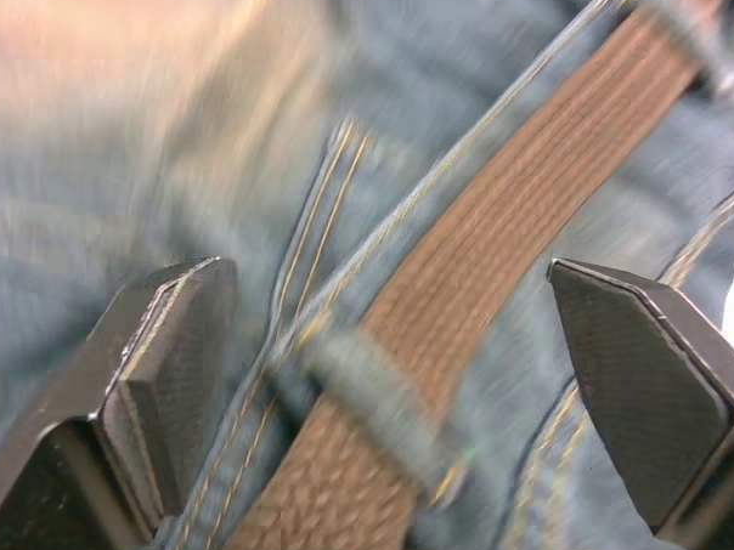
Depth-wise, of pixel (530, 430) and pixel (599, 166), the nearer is pixel (530, 430).
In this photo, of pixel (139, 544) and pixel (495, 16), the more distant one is pixel (495, 16).
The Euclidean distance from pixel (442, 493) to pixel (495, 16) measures 17 centimetres.
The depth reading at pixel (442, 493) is 11 centimetres.
